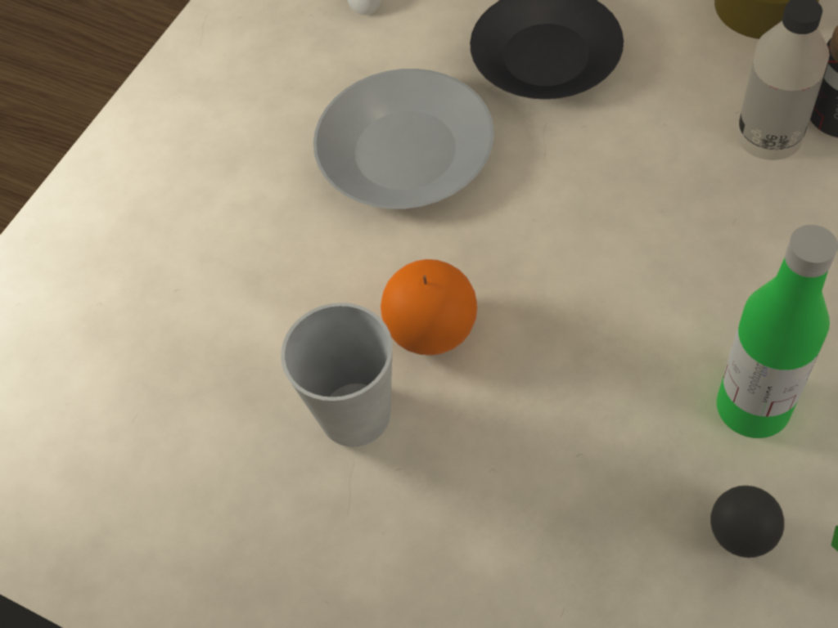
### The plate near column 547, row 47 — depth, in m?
The camera is 1.151 m from the plate near column 547, row 47.

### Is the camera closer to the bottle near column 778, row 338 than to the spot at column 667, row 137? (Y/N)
Y.

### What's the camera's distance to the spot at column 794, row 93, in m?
It's 0.981 m away.

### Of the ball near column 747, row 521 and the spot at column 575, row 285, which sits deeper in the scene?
The spot at column 575, row 285 is the farther one.

